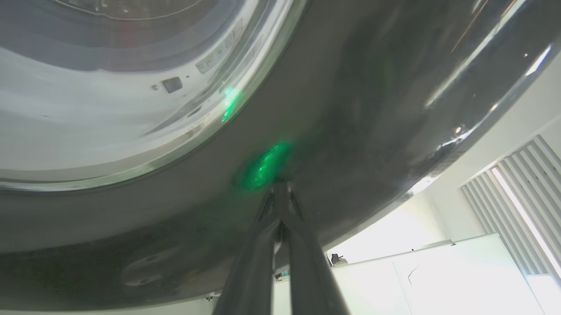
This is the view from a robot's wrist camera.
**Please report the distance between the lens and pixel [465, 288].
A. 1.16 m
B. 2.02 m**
A.

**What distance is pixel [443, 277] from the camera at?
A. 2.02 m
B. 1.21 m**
B.

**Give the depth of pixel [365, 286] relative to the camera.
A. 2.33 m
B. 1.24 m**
B.

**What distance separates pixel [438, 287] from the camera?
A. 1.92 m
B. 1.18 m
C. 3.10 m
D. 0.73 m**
B.

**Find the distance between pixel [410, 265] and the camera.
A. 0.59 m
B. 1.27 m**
B.

